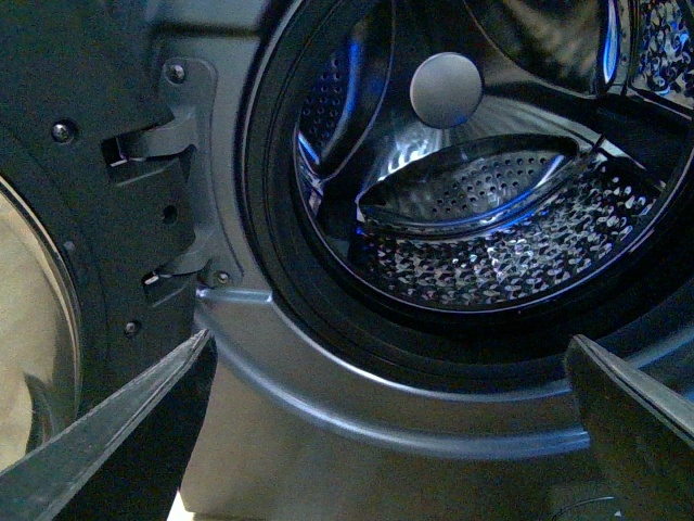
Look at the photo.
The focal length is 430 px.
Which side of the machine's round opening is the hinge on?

The hinge is on the left side of the round opening.

Need depth of the point at (203, 25) from the camera. Report lengths in inches.

It's about 9.4 inches away.

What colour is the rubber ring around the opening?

Black

The point at (335, 436) is less than 30 inches from camera, true?

yes

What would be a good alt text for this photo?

A view into an empty front-loading washing machine with its door open, with two dark gripper fingers in the foreground.

Is the swung-open door near (65, 217) farther from the camera than the point at (194, 62)?

no

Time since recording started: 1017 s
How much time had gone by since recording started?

1017 s

